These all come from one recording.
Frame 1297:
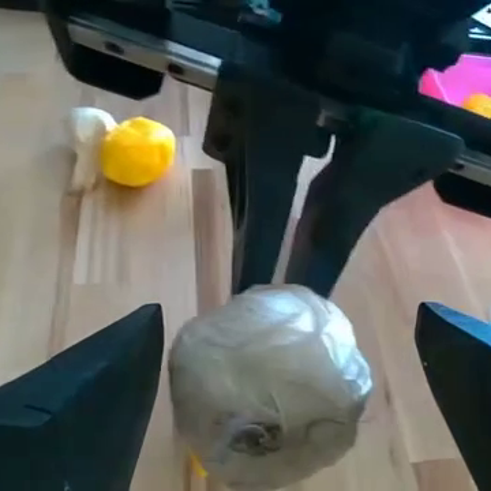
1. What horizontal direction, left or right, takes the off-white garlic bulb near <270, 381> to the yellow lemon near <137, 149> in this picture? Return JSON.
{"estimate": "left"}
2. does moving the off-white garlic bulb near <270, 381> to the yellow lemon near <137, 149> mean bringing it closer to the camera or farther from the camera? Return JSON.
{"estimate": "farther"}
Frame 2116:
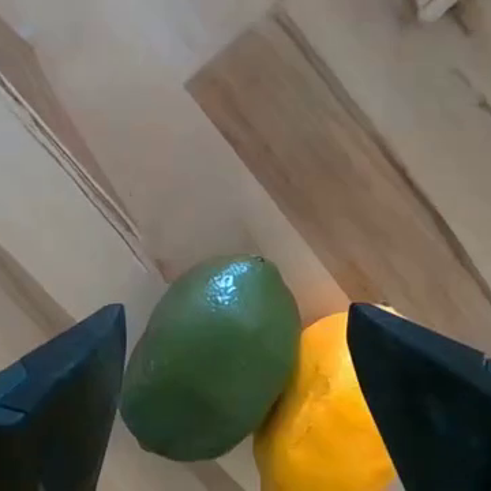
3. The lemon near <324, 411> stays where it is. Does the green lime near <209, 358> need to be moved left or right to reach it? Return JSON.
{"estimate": "right"}
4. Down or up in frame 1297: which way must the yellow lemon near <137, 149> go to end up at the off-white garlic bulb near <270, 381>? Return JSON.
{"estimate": "down"}
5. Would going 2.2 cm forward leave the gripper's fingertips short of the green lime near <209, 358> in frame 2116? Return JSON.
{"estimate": false}
